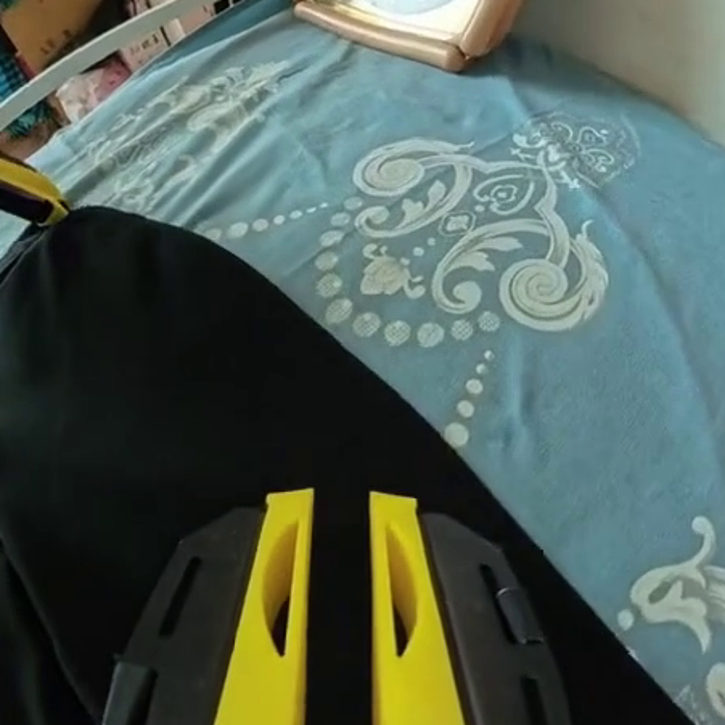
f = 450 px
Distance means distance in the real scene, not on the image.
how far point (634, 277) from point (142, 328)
33.6 centimeters.

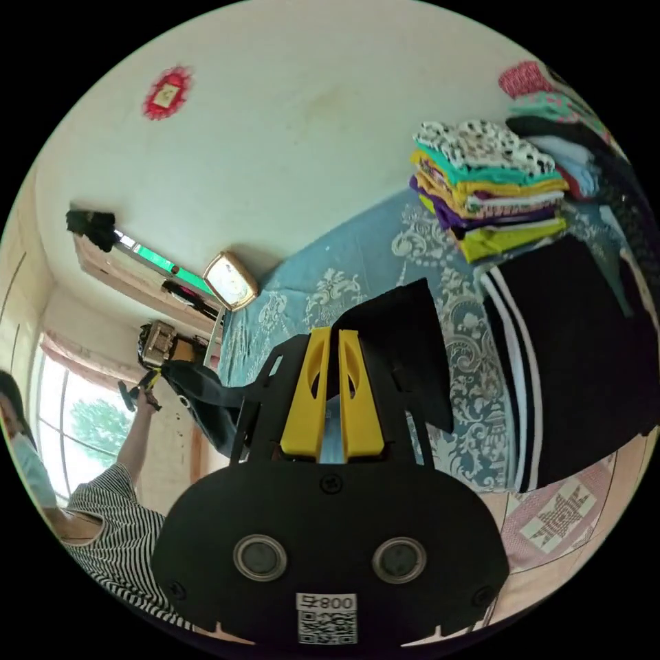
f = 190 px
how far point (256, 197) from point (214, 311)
87.5 centimeters.

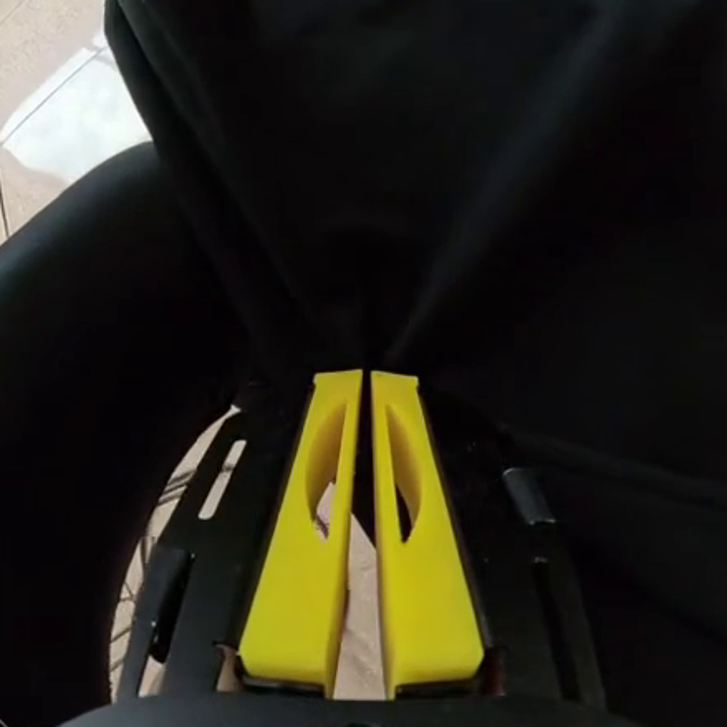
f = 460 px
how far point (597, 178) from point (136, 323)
21.1 centimeters.

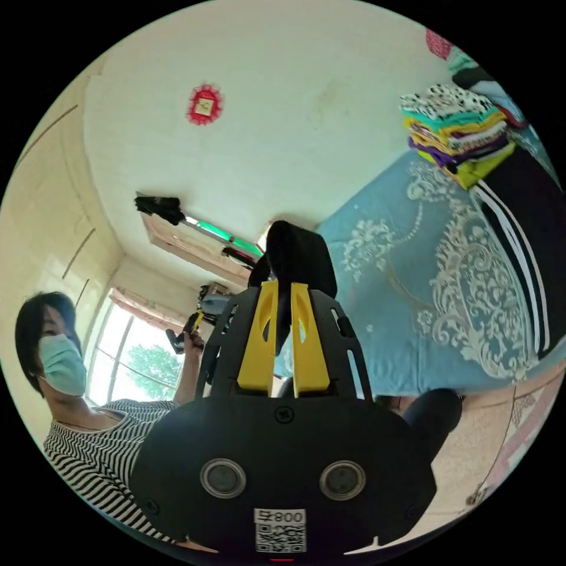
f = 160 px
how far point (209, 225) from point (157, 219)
68.8 centimeters.

